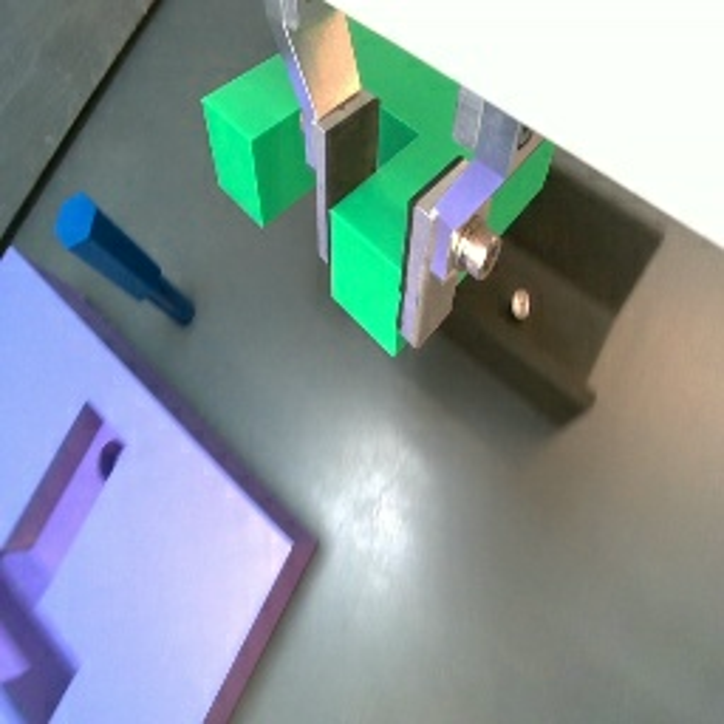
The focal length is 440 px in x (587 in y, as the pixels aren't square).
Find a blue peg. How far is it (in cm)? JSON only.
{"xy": [83, 230], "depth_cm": 20.9}
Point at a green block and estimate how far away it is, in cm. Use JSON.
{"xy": [253, 123], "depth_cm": 17.2}
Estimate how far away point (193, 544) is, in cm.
21.8
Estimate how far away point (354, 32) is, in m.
0.207
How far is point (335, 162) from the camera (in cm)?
14.4
